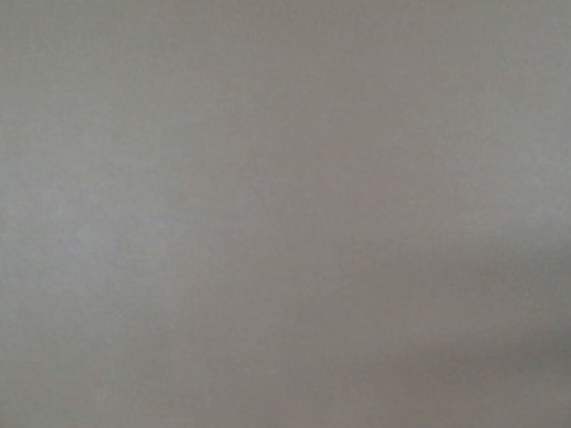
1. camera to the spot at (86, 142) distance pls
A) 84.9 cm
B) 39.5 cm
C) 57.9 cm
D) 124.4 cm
C
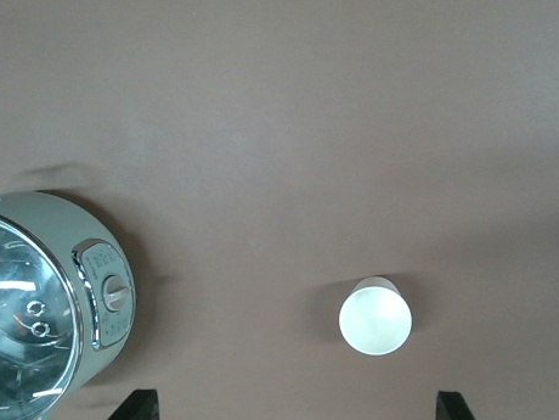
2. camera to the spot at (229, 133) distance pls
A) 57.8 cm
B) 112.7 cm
A
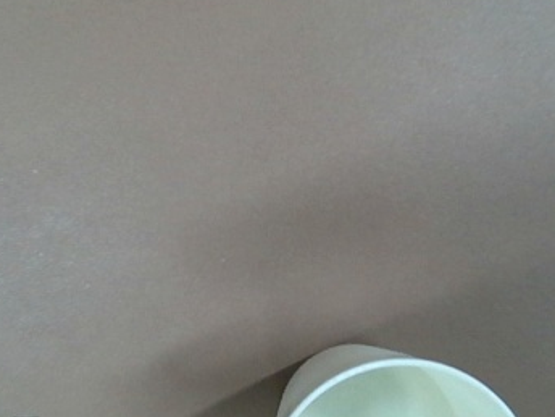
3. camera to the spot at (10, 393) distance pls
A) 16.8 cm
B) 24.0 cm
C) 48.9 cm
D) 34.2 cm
B
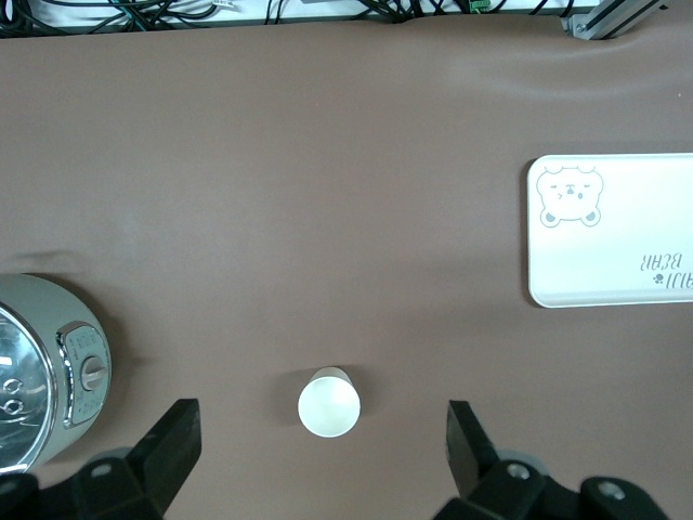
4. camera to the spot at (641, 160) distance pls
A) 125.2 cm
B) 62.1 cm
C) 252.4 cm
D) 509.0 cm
B
